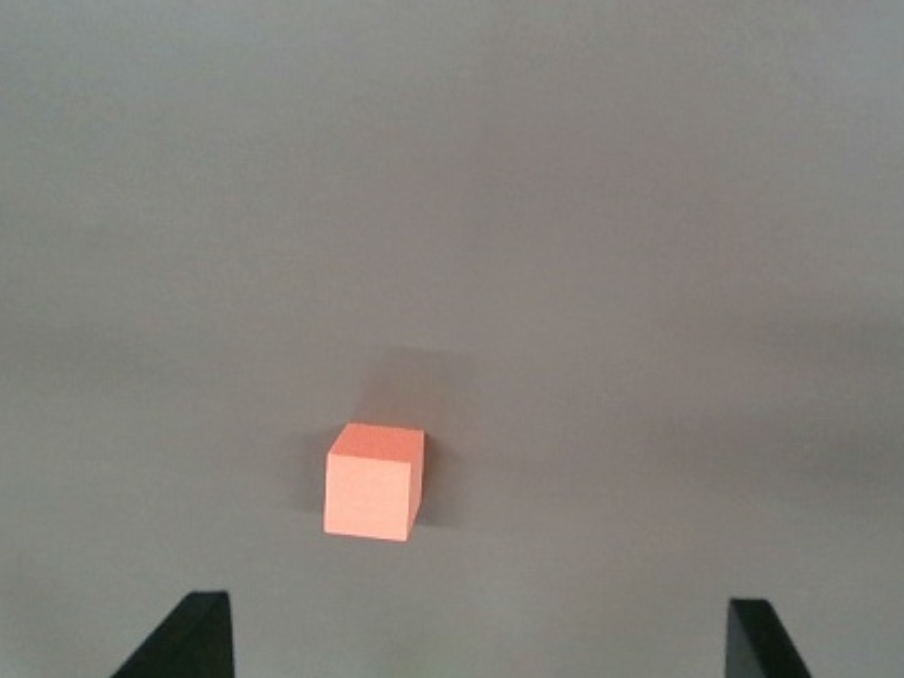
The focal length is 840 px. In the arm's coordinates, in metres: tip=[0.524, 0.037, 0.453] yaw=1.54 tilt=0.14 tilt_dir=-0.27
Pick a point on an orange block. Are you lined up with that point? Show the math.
Orange block: at (374, 461)
Going straight down, the gripper lands at: (541, 234)
Error right in the picture ≈ -0.116 m
Error up in the picture ≈ -0.152 m
Picture right, in the arm's axes = (cos(yaw), sin(yaw)) = (cos(1.54), sin(1.54)) = (0.031, 1.000)
Picture up, in the arm's axes = (-sin(yaw), cos(yaw)) = (-1.000, 0.031)
Move = error right * picture right + error up * picture up = -0.116 * (0.031, 1.000) + (-0.152) * (-1.000, 0.031) = (0.148, -0.121) m
Goal = tip + move = (0.524, 0.037) + (0.148, -0.121) = (0.672, -0.084) m
Length of the move = sqrt(0.148^2 + (-0.121)^2) = 0.191 m
Lined up (within 0.02 m)? 0.191 >= 0.02, so no
